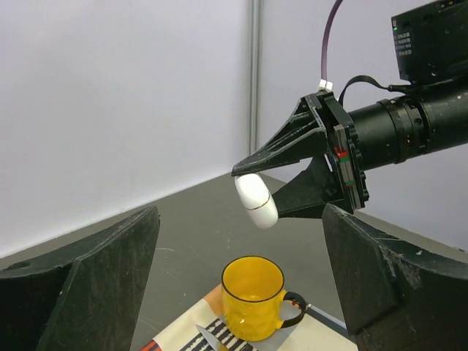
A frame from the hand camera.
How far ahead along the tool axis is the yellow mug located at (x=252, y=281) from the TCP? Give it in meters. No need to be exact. roughly 0.08 m
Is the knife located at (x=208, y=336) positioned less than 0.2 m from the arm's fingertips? no
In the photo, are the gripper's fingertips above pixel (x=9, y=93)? no
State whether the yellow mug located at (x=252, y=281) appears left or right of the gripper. right
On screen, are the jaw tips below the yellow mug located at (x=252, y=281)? no
